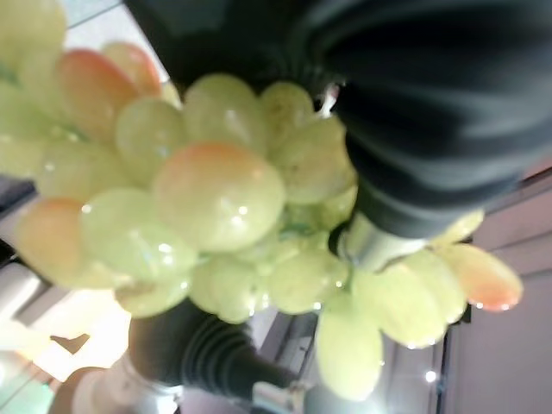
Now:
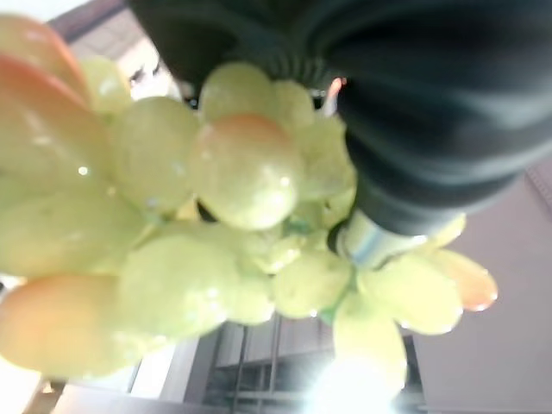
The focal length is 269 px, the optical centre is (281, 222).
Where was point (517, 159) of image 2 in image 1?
on the gripper
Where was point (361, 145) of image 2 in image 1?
on the gripper
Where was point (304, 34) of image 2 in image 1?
on the gripper
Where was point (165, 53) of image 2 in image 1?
on the gripper
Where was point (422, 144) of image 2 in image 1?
on the gripper
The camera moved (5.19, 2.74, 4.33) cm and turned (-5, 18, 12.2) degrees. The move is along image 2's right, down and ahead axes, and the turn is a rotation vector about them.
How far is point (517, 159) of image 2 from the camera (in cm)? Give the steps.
Same point in image 1: it moves with the camera, so can't triangulate
Depth by eye ≈ 4.3 cm
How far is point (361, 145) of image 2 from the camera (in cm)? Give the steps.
Same point in image 1: it moves with the camera, so can't triangulate
Depth by eye ≈ 5.7 cm
